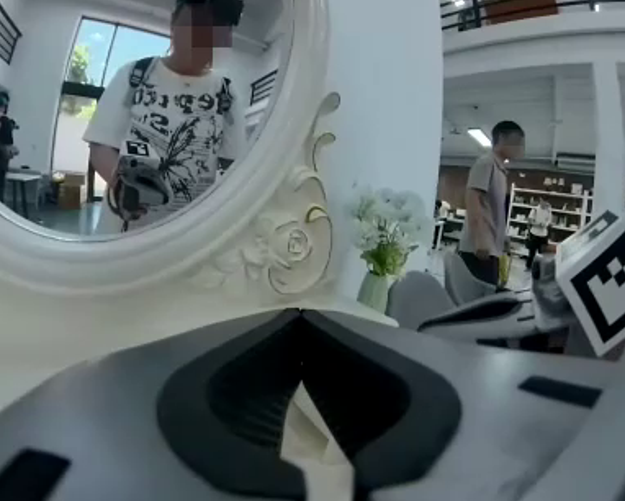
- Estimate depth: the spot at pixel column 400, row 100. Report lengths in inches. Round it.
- 18 inches
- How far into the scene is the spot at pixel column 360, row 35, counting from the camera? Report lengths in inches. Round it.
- 13 inches
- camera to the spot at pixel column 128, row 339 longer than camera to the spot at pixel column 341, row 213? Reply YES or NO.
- NO
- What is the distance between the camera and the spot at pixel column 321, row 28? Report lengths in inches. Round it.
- 10 inches
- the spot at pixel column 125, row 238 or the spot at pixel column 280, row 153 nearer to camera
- the spot at pixel column 125, row 238
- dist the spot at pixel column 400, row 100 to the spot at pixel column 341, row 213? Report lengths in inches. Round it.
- 12 inches
